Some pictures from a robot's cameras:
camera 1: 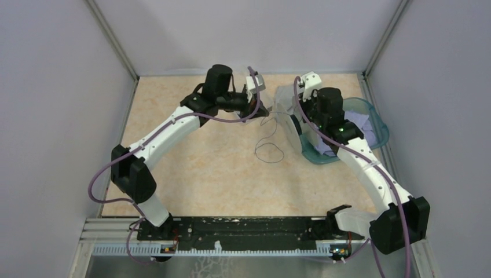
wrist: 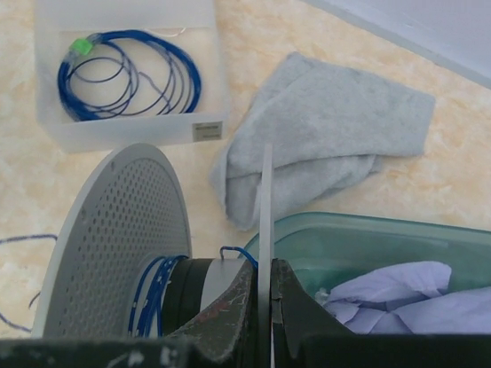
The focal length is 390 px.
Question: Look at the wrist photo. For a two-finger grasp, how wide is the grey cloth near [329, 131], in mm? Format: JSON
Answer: {"result_mm": 159}

